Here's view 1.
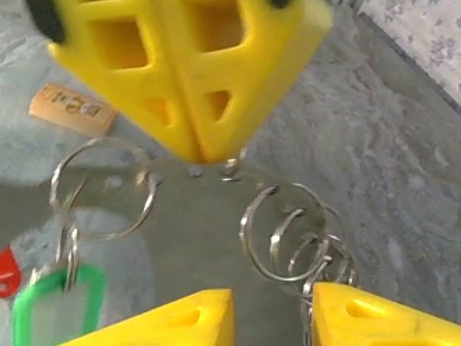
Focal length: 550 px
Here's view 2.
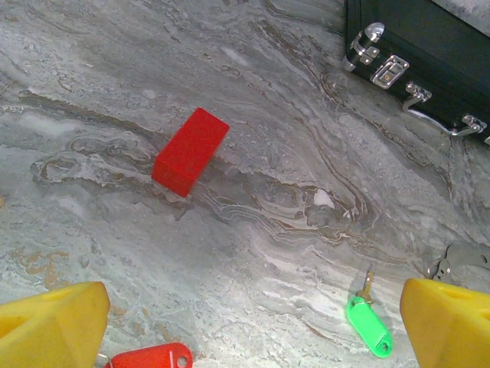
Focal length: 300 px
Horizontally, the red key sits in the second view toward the left.
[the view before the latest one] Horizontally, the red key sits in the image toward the left.
